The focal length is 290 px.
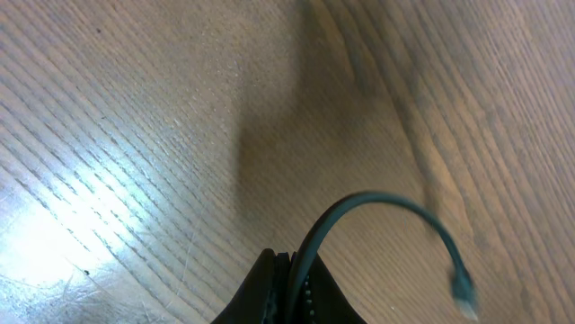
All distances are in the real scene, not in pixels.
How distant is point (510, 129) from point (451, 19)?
0.327 feet

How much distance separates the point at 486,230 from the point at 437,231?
4.8 centimetres

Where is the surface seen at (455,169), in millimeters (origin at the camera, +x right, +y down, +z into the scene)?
(126, 5, 219)

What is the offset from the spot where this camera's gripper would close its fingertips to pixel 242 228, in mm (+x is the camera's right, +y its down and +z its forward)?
(-28, 7, 85)

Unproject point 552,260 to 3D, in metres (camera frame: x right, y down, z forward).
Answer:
(0.236, 0.088, 0.260)

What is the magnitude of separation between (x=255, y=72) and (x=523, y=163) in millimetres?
228

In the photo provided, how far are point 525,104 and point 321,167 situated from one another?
0.587ft

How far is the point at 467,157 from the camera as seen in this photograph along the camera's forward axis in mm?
221

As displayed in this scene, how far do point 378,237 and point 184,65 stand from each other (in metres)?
0.168

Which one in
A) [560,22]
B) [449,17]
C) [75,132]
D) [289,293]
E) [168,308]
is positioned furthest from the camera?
[560,22]

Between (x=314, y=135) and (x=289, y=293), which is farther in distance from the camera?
(x=314, y=135)

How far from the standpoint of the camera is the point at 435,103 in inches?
8.15

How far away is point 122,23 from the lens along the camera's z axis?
0.150 meters

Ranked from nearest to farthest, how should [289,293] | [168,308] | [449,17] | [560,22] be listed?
[289,293] < [168,308] < [449,17] < [560,22]

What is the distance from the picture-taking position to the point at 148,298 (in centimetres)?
17.0

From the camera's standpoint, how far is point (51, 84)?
0.476 ft

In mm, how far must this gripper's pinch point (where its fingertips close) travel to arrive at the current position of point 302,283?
21

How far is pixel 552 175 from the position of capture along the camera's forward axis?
24.7cm

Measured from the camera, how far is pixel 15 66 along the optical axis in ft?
0.461

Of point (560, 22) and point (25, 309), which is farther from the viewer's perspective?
point (560, 22)

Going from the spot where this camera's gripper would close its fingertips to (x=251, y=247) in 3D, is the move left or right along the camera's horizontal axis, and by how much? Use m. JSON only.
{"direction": "left", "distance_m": 0.023}

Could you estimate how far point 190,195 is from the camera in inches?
6.67

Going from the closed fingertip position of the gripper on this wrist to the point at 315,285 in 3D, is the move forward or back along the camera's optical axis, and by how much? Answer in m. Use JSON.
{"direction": "back", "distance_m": 0.027}

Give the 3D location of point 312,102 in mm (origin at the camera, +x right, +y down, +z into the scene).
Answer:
(14, -38, 183)

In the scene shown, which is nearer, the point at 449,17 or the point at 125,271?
the point at 125,271

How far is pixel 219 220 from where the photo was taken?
17.6 centimetres

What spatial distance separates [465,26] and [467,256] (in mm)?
175
